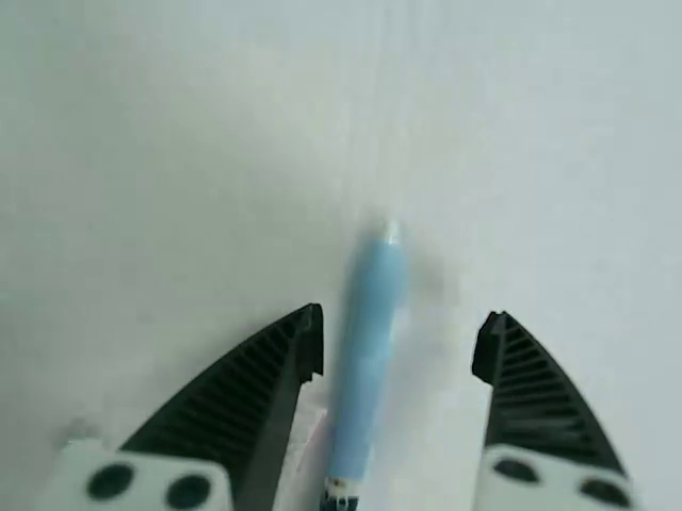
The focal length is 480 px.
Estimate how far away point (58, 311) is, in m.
0.145
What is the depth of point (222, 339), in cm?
15.0
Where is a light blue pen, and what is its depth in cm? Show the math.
Location: (368, 341)
Opposite edges: (341, 364), (385, 371)
Span in the image = sqrt((385 - 341)^2 + (371 - 364)^2) = 45 px
Real span: about 1.4 cm
Depth = focal length * real span / span in the image = 480 * 1.4 / 45 = 14.9 cm
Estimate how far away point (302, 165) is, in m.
0.146
